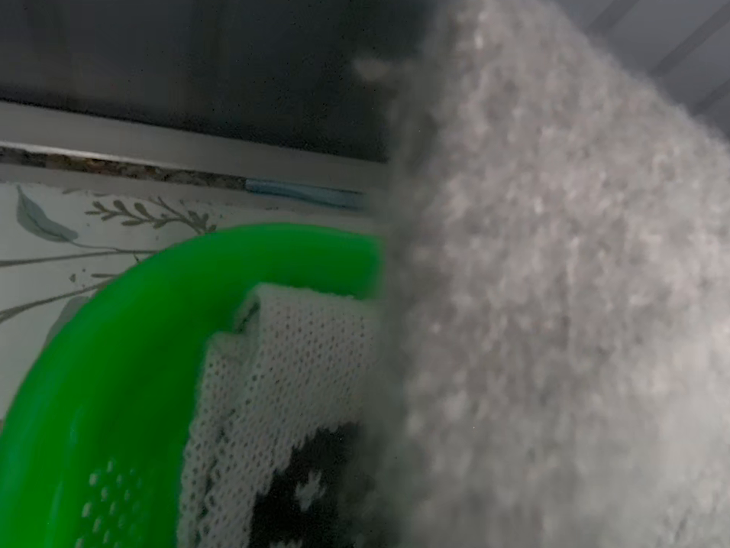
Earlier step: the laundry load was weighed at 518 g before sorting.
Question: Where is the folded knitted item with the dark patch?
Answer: It is inside the green plastic container.

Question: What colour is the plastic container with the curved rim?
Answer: Bright green

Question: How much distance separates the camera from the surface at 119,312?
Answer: 165mm

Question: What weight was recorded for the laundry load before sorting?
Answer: 518 g

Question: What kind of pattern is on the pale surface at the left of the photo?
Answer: It has a botanical pattern of leaves and thin stems.

